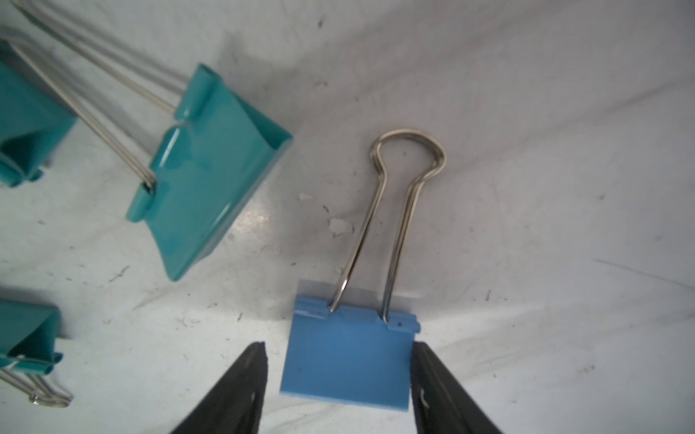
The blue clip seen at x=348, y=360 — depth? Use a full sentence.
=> The scene depth at the blue clip seen at x=348, y=360 is 3.8in.
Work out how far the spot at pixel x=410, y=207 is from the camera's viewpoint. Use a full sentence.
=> The range from the camera to the spot at pixel x=410, y=207 is 3.2in.
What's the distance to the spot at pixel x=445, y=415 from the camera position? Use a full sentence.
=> The spot at pixel x=445, y=415 has a depth from the camera of 2.6in.
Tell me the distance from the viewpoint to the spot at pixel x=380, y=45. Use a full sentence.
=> Relative to the camera, the spot at pixel x=380, y=45 sits at a depth of 2.4in.
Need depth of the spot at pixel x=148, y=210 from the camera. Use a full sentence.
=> From the viewpoint of this photo, the spot at pixel x=148, y=210 is 2.9in away.
